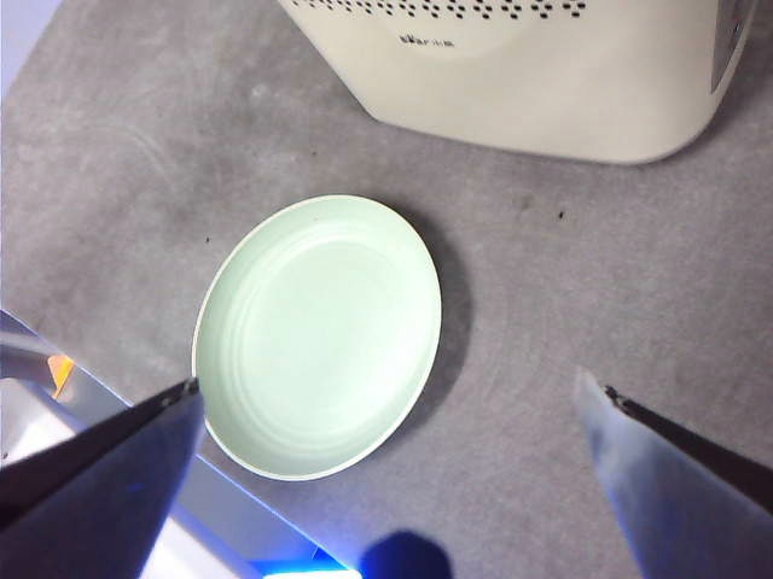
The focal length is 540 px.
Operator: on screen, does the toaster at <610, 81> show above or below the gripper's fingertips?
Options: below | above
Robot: above
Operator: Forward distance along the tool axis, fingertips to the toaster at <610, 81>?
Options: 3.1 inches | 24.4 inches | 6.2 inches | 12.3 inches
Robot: 6.2 inches
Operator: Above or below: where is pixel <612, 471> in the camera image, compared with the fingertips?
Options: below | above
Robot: below
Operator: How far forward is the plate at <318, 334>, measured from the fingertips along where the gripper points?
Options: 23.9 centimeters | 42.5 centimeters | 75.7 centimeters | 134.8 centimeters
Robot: 23.9 centimeters
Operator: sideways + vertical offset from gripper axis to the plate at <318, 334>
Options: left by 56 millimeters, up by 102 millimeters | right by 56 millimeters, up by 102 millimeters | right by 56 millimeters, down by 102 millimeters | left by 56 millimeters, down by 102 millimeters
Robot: left by 56 millimeters, down by 102 millimeters
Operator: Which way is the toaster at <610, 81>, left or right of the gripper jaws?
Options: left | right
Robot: right
